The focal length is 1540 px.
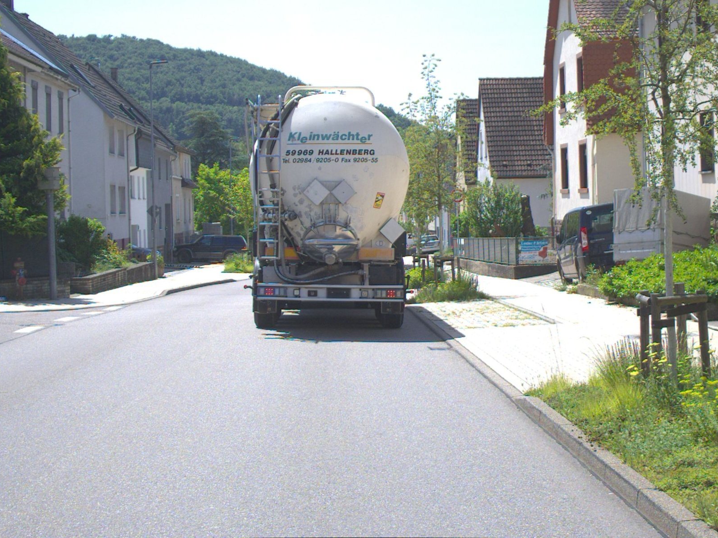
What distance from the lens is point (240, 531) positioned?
8133 millimetres

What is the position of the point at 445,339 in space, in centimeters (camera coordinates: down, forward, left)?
(108, 2364, -133)

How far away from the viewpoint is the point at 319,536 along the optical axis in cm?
802

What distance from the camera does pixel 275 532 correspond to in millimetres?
8072

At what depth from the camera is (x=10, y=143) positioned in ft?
124

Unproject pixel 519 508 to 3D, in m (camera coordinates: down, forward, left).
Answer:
(1.39, 8.96, -0.93)

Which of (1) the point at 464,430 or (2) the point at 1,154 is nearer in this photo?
(1) the point at 464,430

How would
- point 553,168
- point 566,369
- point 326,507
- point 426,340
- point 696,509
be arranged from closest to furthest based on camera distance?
point 696,509 < point 326,507 < point 566,369 < point 426,340 < point 553,168

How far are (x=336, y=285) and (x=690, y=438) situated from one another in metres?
13.5

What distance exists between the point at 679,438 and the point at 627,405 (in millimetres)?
1647

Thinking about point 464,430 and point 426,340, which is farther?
point 426,340

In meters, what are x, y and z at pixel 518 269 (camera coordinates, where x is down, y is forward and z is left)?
(0.00, 49.69, -5.15)

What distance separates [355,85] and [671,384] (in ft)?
42.8

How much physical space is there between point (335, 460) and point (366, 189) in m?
12.6

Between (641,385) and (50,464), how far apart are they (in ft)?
15.2

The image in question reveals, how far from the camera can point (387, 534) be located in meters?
8.09

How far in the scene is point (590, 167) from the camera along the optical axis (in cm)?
5138

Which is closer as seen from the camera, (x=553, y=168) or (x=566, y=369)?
(x=566, y=369)

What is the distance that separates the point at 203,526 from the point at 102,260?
1683 inches

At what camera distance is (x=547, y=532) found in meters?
8.06

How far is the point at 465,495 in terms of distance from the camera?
9378 millimetres

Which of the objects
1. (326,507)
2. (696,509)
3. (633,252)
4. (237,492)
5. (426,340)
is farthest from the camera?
(633,252)

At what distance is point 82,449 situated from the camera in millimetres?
11240
